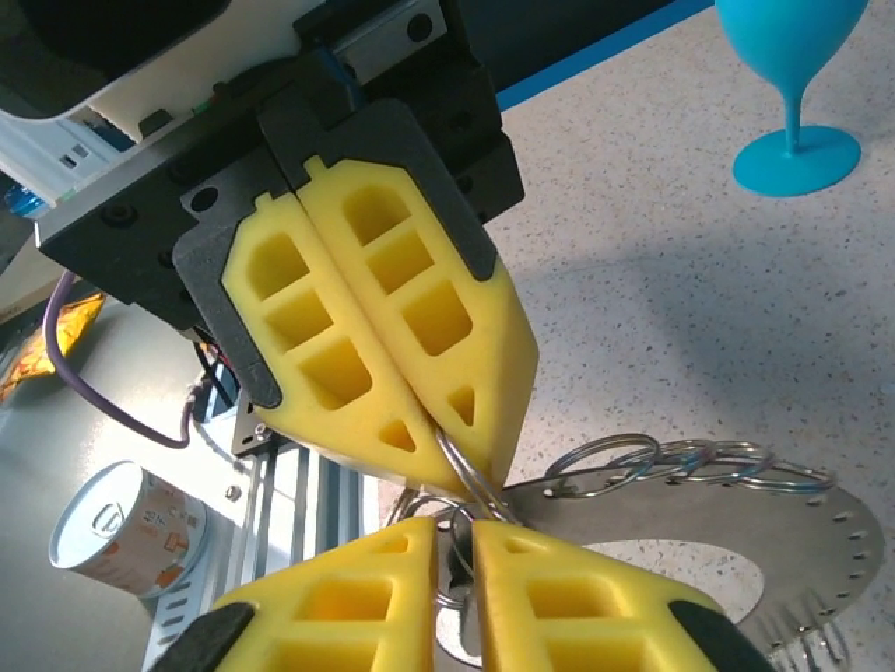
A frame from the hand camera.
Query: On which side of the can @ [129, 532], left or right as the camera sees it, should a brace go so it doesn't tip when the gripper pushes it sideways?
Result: left
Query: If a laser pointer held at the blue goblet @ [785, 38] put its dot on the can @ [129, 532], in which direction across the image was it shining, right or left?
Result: left
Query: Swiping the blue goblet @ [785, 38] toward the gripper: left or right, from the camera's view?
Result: left
